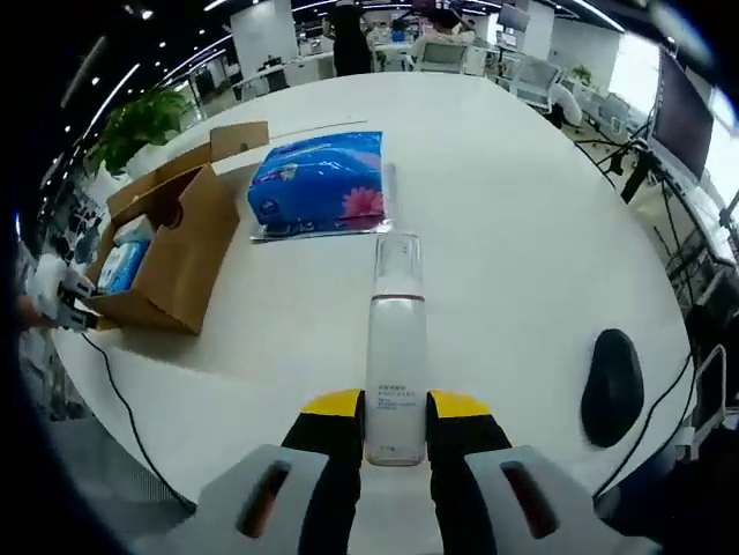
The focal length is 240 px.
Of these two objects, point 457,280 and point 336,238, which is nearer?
point 457,280

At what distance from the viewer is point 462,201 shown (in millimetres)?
242

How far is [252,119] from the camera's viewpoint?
0.508 metres

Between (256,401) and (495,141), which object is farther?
(495,141)

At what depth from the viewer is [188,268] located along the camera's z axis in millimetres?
165

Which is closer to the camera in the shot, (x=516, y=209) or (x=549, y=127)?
(x=516, y=209)

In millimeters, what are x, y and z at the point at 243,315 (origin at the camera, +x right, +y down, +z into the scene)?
(-129, 29, 187)

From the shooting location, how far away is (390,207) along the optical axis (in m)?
0.242

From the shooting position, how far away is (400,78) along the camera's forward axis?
0.613m

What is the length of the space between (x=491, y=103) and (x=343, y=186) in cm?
53.8

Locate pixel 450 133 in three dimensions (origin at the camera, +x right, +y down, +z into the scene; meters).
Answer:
(0.102, -0.244, 0.336)

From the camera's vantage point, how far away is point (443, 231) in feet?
0.724

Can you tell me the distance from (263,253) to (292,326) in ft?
0.296

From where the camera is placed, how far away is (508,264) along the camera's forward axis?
19.8 centimetres

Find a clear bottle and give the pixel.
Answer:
(395, 347)

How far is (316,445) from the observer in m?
0.064

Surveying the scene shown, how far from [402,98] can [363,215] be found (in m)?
0.445

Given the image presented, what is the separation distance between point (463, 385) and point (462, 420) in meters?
0.078
